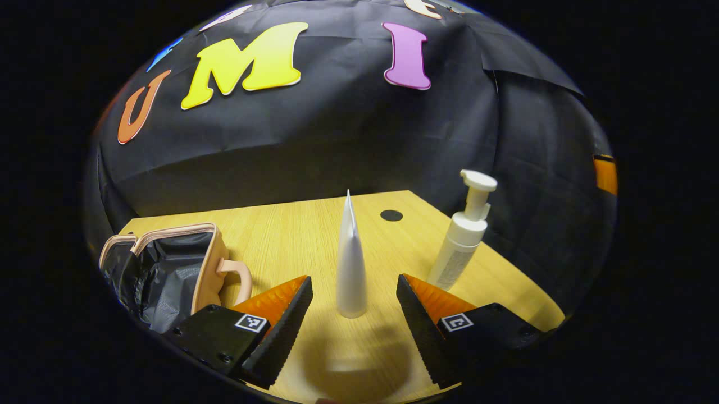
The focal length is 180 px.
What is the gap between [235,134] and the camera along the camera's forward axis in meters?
0.314

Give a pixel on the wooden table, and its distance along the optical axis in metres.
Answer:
[292, 235], 0.327 metres

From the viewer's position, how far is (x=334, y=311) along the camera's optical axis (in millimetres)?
182

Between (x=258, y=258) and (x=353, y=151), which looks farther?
(x=353, y=151)

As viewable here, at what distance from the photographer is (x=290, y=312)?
82 mm

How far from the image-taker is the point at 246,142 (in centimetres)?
33.2

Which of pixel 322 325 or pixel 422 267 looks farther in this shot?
pixel 422 267

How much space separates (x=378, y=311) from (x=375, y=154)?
39.7 cm

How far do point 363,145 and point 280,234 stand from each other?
12.04 inches

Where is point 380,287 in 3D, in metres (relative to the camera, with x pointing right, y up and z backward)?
(0.030, -0.131, -0.222)

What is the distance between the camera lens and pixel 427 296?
0.325 feet

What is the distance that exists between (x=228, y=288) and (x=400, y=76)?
2.092ft

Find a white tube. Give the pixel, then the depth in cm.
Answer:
(351, 264), 12.9 cm

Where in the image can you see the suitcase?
[168,269]

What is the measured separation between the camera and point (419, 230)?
346 millimetres

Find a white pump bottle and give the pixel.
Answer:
(463,235)

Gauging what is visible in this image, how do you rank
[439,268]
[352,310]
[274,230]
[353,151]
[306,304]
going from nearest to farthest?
1. [306,304]
2. [352,310]
3. [439,268]
4. [274,230]
5. [353,151]

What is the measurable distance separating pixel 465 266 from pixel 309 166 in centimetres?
39.2

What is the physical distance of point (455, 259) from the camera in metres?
0.173

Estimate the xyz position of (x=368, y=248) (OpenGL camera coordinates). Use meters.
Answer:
(0.018, -0.088, -0.299)

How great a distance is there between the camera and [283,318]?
0.073 m
